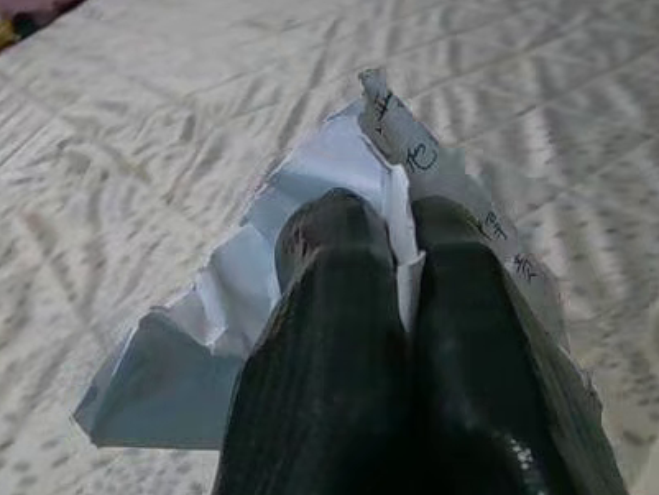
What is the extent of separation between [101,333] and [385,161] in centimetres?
30.4

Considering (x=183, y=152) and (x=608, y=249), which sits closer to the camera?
(x=608, y=249)

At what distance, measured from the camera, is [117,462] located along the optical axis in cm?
29.9

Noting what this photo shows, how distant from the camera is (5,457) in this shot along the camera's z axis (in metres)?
0.31

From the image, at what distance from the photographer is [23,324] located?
15.48 inches

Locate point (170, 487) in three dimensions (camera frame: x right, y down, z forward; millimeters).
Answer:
(-66, 98, 284)

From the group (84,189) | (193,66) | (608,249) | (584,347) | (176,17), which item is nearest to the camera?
(584,347)

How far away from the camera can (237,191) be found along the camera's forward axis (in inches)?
18.89

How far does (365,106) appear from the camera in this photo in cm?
11.4

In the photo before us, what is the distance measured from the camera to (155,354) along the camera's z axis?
103mm

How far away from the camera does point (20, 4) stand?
3.270 feet

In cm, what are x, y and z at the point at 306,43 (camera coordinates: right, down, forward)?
(-2.6, -22.5, 72.5)

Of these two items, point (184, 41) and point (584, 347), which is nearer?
point (584, 347)

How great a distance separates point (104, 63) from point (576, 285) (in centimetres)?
64.0

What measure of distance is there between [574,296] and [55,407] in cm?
26.2

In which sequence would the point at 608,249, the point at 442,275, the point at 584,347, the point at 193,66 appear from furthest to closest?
the point at 193,66
the point at 608,249
the point at 584,347
the point at 442,275

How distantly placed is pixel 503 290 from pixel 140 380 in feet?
0.19

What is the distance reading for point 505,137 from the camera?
19.17 inches

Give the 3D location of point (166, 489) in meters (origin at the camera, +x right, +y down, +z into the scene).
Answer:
(-0.067, 0.098, 0.283)

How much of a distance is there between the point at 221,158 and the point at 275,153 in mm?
45

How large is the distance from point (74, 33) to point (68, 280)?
62.9 centimetres

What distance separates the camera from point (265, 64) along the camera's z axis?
2.271ft
